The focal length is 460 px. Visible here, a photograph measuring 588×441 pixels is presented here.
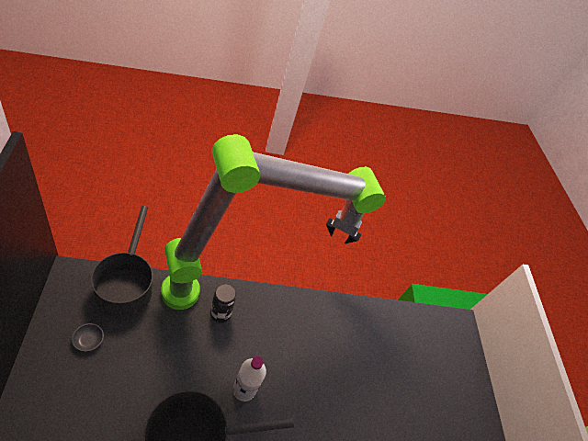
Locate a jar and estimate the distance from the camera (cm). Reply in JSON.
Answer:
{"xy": [222, 303], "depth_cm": 134.6}

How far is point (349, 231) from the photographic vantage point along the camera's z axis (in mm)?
1435

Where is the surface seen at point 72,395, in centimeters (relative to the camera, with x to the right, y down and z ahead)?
(-58.6, 46.3, 122.8)

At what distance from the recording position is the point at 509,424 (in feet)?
4.68

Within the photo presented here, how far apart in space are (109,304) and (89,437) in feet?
1.13

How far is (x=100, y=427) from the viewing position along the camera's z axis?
1.20 m

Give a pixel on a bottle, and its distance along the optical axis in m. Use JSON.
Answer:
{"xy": [249, 378], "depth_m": 1.198}

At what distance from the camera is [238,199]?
9.670ft

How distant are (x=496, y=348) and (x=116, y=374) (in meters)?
1.19

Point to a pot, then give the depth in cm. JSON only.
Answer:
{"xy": [124, 278], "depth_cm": 145.6}

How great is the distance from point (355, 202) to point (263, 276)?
1.46m

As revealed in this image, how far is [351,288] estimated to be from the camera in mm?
2744

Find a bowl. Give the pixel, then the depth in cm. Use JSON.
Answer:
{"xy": [87, 337], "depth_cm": 132.2}

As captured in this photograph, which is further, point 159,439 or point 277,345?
point 277,345

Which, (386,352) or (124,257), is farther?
(386,352)

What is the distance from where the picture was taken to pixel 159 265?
8.336 feet

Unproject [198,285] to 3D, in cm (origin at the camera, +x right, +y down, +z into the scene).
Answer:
(-30.1, 20.5, 147.0)

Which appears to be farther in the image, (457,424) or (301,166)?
(457,424)

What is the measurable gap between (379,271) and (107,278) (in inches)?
71.22

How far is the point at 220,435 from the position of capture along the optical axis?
4.089 feet

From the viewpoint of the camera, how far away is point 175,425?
1238 mm
